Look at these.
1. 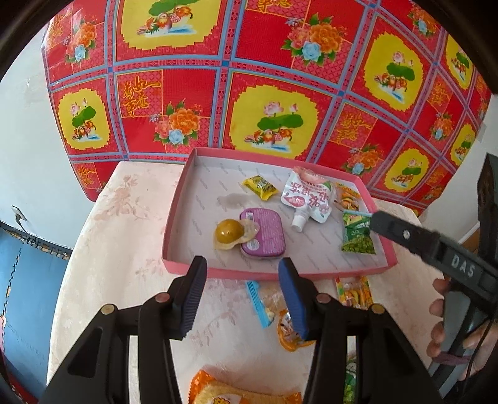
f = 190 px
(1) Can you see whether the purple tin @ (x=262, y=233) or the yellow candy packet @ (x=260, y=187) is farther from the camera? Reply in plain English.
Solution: Looks like the yellow candy packet.
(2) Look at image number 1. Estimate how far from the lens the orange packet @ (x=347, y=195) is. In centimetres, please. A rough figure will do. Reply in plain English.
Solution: It's about 26 cm away.
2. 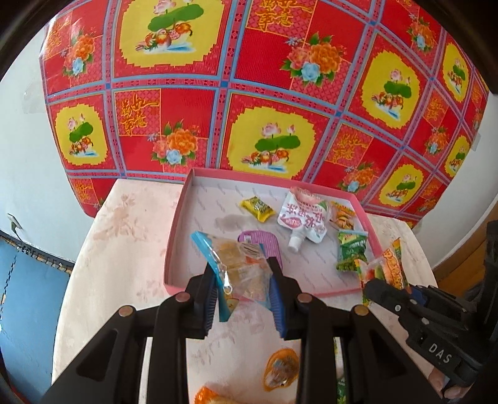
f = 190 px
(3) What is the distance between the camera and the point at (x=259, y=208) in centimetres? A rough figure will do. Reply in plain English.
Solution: 24 cm from the camera.
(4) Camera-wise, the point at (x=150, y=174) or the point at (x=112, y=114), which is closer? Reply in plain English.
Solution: The point at (x=112, y=114) is closest.
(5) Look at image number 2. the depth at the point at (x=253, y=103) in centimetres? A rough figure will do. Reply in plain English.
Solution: Estimated at 20 cm.
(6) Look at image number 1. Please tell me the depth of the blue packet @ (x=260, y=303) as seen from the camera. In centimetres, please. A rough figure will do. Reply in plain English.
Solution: About 17 cm.
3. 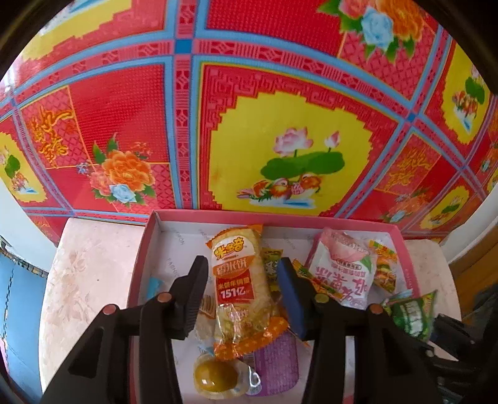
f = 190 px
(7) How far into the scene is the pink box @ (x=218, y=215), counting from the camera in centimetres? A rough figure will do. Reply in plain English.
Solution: Depth: 16 cm.
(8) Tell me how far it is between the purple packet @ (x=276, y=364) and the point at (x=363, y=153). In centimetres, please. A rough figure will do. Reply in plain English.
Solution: About 16 cm, straight-line.
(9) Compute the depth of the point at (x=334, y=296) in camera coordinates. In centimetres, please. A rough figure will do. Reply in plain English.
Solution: The point at (x=334, y=296) sits about 13 cm away.
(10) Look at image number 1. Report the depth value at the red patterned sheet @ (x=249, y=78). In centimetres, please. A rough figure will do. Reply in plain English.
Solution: It's 18 cm away.
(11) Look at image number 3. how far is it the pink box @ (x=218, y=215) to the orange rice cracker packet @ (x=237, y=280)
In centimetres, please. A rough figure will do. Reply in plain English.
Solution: They're about 6 cm apart.
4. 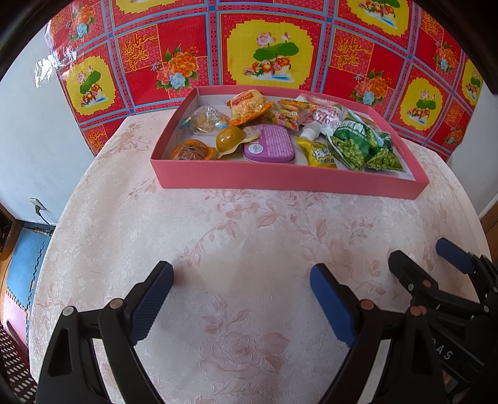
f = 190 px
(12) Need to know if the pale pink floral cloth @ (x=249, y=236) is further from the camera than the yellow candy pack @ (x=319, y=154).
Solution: no
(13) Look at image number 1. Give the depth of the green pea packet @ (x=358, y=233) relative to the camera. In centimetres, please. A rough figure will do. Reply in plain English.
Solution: Approximately 20 cm.
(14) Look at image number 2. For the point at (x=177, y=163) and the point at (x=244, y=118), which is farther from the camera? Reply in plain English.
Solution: The point at (x=177, y=163) is further.
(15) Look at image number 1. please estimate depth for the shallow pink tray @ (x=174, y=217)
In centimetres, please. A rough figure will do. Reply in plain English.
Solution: 19 cm.
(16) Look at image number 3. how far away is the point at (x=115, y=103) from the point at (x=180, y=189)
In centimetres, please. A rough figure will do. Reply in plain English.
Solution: 8 cm
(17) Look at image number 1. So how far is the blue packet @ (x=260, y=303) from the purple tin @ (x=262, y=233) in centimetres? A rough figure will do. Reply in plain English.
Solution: The distance is about 7 cm.
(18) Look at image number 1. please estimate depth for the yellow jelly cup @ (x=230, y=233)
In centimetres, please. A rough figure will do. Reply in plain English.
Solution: It's about 18 cm away.
